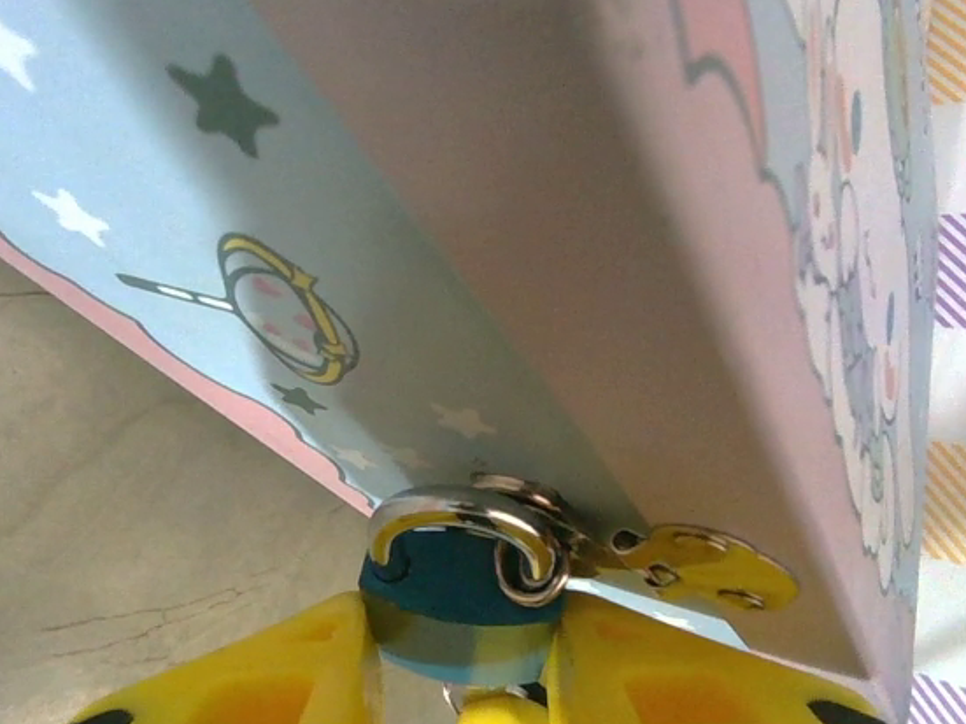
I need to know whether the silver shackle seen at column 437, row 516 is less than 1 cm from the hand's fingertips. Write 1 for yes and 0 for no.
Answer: 0
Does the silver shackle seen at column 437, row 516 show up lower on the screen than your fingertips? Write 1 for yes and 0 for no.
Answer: 0
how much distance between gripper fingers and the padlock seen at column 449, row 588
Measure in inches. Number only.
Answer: 0.6
